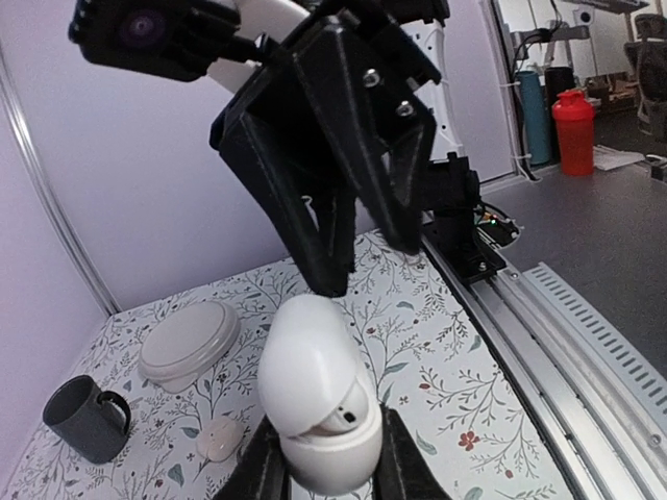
am i right that the small whitish earbud at column 219, row 439 is further from camera than the white charging case at column 313, row 385 Yes
How much farther into the scene does the round white lid-like dish at column 190, row 339 lie than the metal rail at column 584, row 344? [centimetres] Use a full sentence. The camera's distance to the round white lid-like dish at column 190, row 339 is greater than its distance to the metal rail at column 584, row 344 by 20.4 cm.
How do the spot at column 379, row 177 and the mug at column 89, row 417 compare, which is closer to the camera? Use a full sentence. Comparing the spot at column 379, row 177 and the mug at column 89, row 417, the smaller distance from the camera belongs to the spot at column 379, row 177.
What's the as-the-crow-flies distance from the white charging case at column 313, row 385 to the round white lid-like dish at column 190, row 339? [centimetres] Use a full sentence. As the crow flies, the white charging case at column 313, row 385 to the round white lid-like dish at column 190, row 339 is 48.1 cm.
I'd like the distance from the camera to the spot at column 444, row 246. [centimetres] Use a full sentence. The camera sees the spot at column 444, row 246 at a depth of 51.7 cm.
